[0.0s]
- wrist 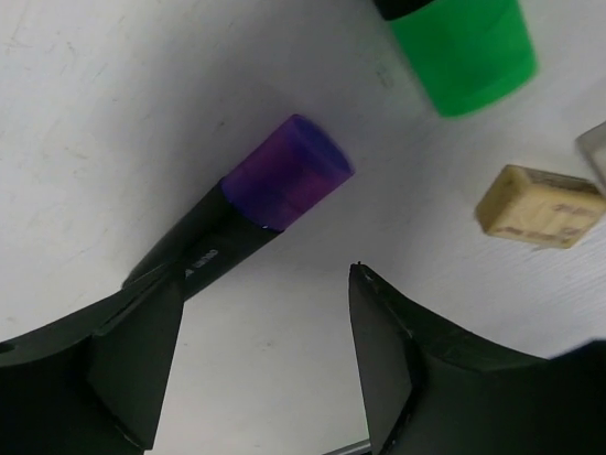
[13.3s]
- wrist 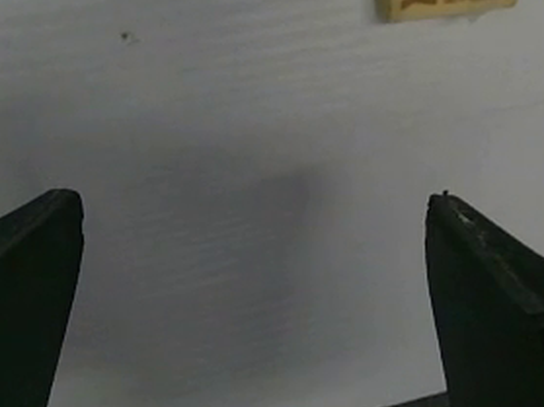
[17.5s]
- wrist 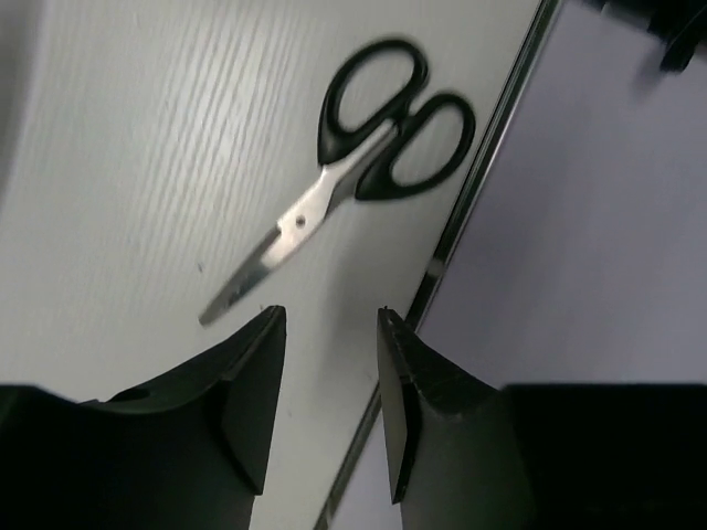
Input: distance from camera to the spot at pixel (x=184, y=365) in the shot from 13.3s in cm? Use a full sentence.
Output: From the lens, the spot at pixel (x=184, y=365) in the shot from 13.3s is about 22.8 cm away.
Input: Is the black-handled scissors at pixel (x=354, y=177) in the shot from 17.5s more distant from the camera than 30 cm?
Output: no
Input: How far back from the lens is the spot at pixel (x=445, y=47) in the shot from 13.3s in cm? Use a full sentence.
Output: The spot at pixel (x=445, y=47) in the shot from 13.3s is at a depth of 19.6 cm.
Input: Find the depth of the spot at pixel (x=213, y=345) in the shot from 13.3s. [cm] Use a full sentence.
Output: The spot at pixel (x=213, y=345) in the shot from 13.3s has a depth from the camera of 22.7 cm.
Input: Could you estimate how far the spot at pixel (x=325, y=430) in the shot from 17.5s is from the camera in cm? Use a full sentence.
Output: Looking through the camera, the spot at pixel (x=325, y=430) in the shot from 17.5s is about 23.2 cm away.
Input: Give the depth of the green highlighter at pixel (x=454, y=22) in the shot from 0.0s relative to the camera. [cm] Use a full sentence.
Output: The green highlighter at pixel (x=454, y=22) in the shot from 0.0s lies at roughly 9.5 cm from the camera.
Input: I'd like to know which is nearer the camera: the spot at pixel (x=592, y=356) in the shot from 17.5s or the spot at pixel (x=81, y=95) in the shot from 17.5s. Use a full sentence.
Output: Out of the spot at pixel (x=592, y=356) in the shot from 17.5s and the spot at pixel (x=81, y=95) in the shot from 17.5s, closest to the camera is the spot at pixel (x=81, y=95) in the shot from 17.5s.
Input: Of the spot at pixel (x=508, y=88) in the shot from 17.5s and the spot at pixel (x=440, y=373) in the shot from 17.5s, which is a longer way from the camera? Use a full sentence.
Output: Comparing the spot at pixel (x=440, y=373) in the shot from 17.5s and the spot at pixel (x=508, y=88) in the shot from 17.5s, the more distant object is the spot at pixel (x=508, y=88) in the shot from 17.5s.
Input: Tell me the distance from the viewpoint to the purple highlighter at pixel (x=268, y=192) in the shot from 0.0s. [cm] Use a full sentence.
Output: The estimated depth of the purple highlighter at pixel (x=268, y=192) in the shot from 0.0s from the camera is 12.7 cm.
